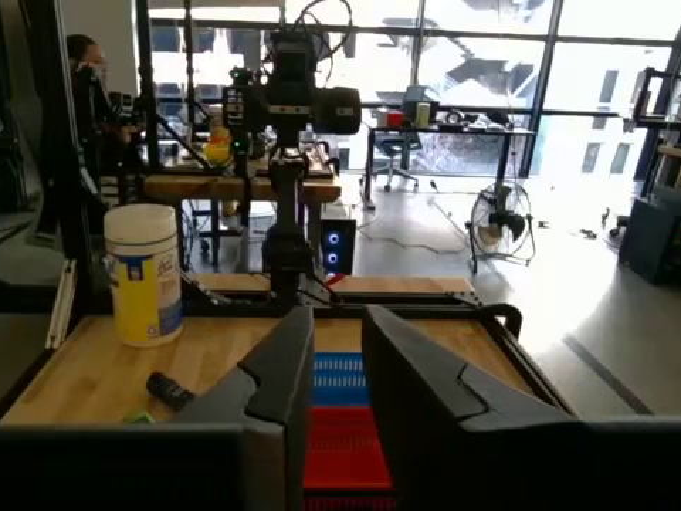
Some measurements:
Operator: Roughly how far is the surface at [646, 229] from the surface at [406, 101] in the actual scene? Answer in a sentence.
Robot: Going straight from the surface at [646, 229] to the surface at [406, 101] covers 1.94 metres.
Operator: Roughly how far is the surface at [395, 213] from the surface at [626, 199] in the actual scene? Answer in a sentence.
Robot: Going straight from the surface at [395, 213] to the surface at [626, 199] covers 2.15 metres.
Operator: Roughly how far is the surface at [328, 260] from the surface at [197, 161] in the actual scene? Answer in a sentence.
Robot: Going straight from the surface at [328, 260] to the surface at [197, 161] covers 0.99 metres.
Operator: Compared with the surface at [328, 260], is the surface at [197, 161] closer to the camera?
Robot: yep
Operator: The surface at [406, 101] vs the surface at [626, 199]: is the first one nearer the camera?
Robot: yep
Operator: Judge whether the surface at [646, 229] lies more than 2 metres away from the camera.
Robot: yep
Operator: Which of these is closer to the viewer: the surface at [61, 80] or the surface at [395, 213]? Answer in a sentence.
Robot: Depth-wise, of the surface at [61, 80] and the surface at [395, 213], the nearer is the surface at [61, 80].
